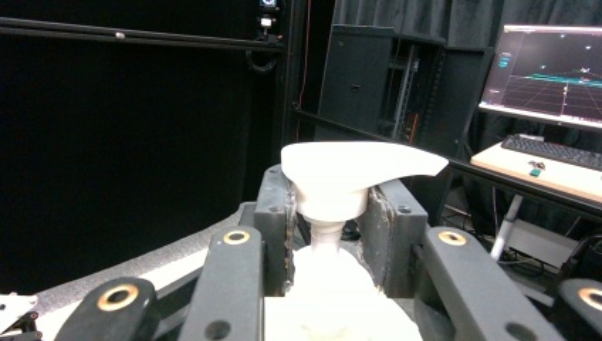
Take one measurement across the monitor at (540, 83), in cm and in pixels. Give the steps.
True size ≈ 36.6 cm
Opposite edges: (540, 121), (542, 25)
Size in the image = √((542 − 540)² + (121 − 25)²) = 96 px
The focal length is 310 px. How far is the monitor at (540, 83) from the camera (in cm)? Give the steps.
Distance from the camera = focal length × true size / size in the image = 310 × 36.6 / 96 = 118.2 cm
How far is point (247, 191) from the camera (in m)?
1.729
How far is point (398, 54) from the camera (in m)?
1.881
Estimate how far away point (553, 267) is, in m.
1.671
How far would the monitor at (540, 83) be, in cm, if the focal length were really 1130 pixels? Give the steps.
Distance from the camera = focal length × true size / size in the image = 1130 × 36.6 / 96 = 430.8 cm
